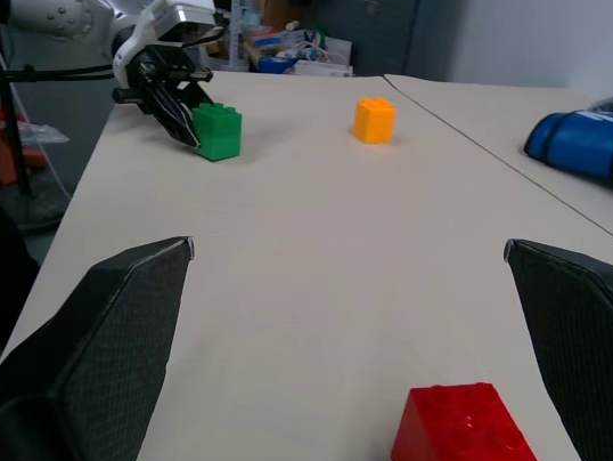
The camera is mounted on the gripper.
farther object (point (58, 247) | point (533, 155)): point (533, 155)
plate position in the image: no plate in this image
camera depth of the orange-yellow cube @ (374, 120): 45.5 cm
